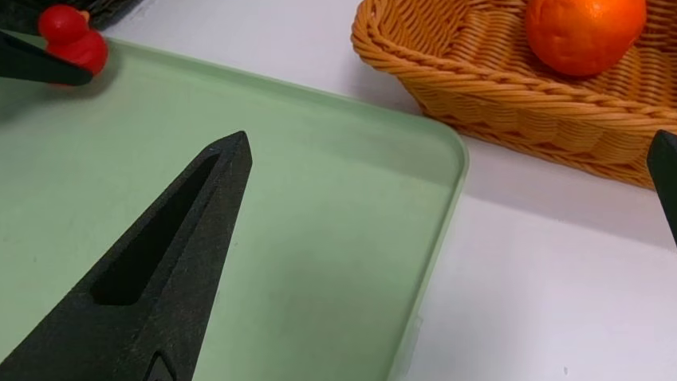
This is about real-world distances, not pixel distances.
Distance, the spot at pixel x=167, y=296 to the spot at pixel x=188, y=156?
29.0 cm

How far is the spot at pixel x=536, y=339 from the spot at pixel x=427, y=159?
12.9 cm

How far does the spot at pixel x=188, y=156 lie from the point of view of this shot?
35.8 cm

